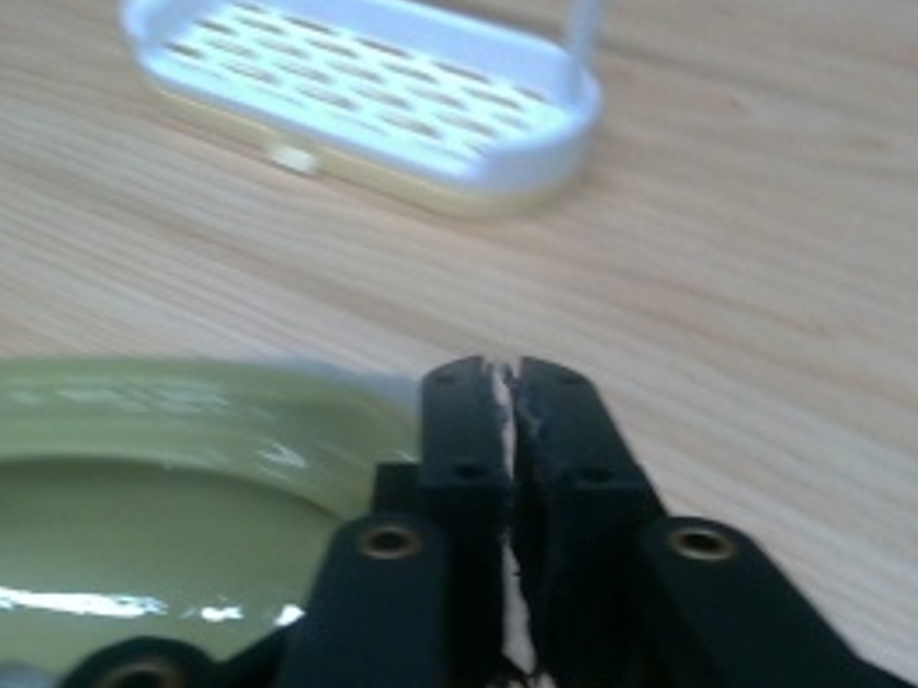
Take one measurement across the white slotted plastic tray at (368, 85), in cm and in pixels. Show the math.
True size ~ 14.5 cm
Opposite edges: (162, 94), (598, 94)
Size in the image = 598 - 162 = 436 px
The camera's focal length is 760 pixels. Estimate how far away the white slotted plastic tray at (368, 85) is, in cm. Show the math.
Distance from the camera = focal length * true size / size in the image = 760 * 14.5 / 436 = 25.3 cm
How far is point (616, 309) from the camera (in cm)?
21.2
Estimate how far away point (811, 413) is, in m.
0.19
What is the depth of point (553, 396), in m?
0.10
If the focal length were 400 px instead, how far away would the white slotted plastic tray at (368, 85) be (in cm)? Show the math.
Distance from the camera = focal length * true size / size in the image = 400 * 14.5 / 436 = 13.3 cm
